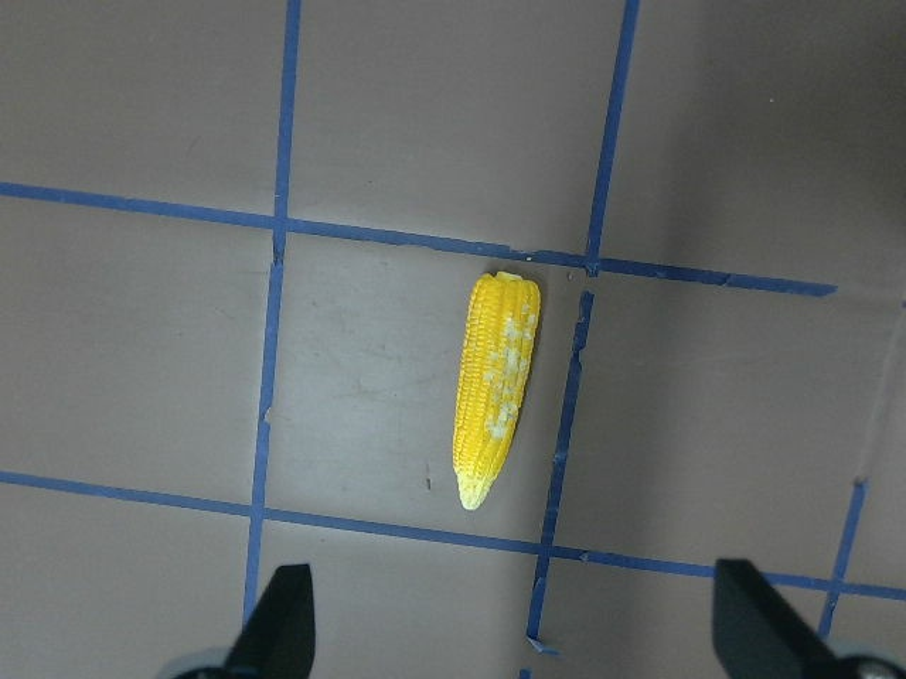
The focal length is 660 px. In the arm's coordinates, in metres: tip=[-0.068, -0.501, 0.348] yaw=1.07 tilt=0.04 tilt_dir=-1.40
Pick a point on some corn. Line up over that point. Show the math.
Corn: pixel (504, 304)
Spot straight below the gripper: (490, 363)
Offset right in the picture ≈ 0.011 m
Offset up in the picture ≈ 0.041 m
Picture right, in the arm's axes = (cos(yaw), sin(yaw)) = (cos(1.07), sin(1.07)) = (0.480, 0.877)
Picture up, in the arm's axes = (-sin(yaw), cos(yaw)) = (-0.877, 0.480)
Move = offset right × picture right + offset up × picture up = 0.011 × (0.480, 0.877) + 0.041 × (-0.877, 0.480) = (-0.031, 0.029) m
New position = tip + move = (-0.068, -0.501) + (-0.031, 0.029) = (-0.099, -0.472) m
Distance to move = √((-0.031)² + 0.029²) = 0.042 m
Already lined up (within 0.02 m)? 0.042 ≥ 0.02, so no
